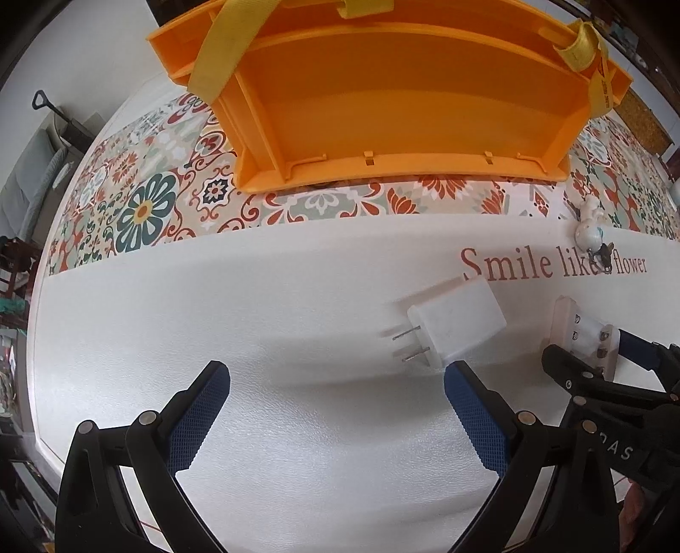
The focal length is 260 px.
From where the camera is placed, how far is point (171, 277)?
0.17 meters

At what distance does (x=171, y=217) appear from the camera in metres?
0.19

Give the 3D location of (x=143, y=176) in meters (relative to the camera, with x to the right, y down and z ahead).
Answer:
(-0.225, -0.132, 0.222)

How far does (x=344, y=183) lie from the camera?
7.15 inches

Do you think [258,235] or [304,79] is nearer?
[304,79]

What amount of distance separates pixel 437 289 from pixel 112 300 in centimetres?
27.3

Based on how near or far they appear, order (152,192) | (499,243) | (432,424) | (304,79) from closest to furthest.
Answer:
(304,79) < (432,424) < (499,243) < (152,192)

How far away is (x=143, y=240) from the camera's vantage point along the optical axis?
0.625 feet

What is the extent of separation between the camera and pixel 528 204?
6.44 inches

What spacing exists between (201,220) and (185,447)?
174mm

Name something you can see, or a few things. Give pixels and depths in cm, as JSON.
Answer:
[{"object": "patterned tile runner", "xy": [141, 208], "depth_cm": 20.3}, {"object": "orange crate", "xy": [399, 106], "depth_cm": 12.5}, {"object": "white plug adapter", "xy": [457, 327], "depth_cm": 12.3}]

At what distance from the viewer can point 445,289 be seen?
15.2cm

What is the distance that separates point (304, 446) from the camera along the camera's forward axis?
0.437ft

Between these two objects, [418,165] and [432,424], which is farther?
[418,165]

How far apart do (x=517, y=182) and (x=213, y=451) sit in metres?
0.31

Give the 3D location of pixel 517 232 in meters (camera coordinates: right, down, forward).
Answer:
(0.134, -0.042, 0.158)

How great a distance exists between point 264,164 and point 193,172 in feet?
0.33

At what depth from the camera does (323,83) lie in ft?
0.35
